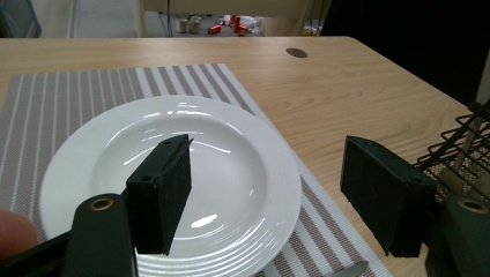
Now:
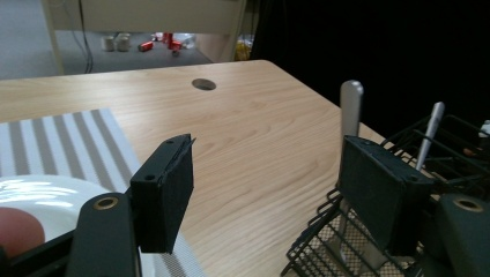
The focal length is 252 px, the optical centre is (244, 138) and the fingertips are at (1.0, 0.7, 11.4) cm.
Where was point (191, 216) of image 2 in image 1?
[304, 148]
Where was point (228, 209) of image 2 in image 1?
[334, 148]
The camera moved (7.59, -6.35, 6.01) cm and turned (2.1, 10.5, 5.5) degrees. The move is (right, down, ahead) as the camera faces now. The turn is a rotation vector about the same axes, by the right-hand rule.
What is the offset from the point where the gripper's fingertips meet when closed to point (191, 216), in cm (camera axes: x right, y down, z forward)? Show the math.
Match in image 1: (304, 148)
Lens distortion: small
With the camera's turn undone = (304, 148) rotated by (-2.1, -10.5, -5.5) degrees = (258, 153)
Disparity in x = 258 − 191 = 67 px
Pixels from centre = 258 − 244 = 14 px
Depth = (focal length × move right − pixels from centre × move ahead) ÷ disparity = (252 × 7.59 − 14 × 6.01) ÷ 67 = (1912.68 − 84.14) ÷ 67 = 1828.54 ÷ 67 = 27.3 cm
Right of the camera ≈ -5.9 cm
Down from the camera ≈ 8.5 cm
From the fingertips = (right, down, depth) − fingertips = (-5.9, 8.5, 27.3) − (1.0, 0.7, 11.4) = (-6.9, 7.8, 15.9) cm
Between the fingers? no
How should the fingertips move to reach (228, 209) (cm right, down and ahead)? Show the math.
Match in image 1: (334, 148)
Lens distortion: small
With the camera's turn undone = (334, 148) rotated by (-2.1, -10.5, -5.5) degrees = (286, 150)
Disparity in y = 150 − 209 = -59 px
Pixels from centre = 150 − 138 = 12 px
Depth = (focal length × move down − pixels from centre × move ahead) ÷ disparity = (252 × (-6.35) − 12 × 6.01) ÷ (-59) = (-1600.2 − 72.12) ÷ (-59) = -1672.32 ÷ (-59) = 28.3 cm
Right of the camera = (x − centre x) × depth ÷ focal length = (228 − 244) × 28.3 ÷ 252 = -1.8 cm
Down from the camera = (y − centre y) × depth ÷ focal length = (209 − 138) × 28.3 ÷ 252 = 8.0 cm
From the fingertips = (right, down, depth) − fingertips = (-1.8, 8.0, 28.3) − (1.0, 0.7, 11.4) = (-2.8, 7.3, 16.9) cm
Between the fingers? no
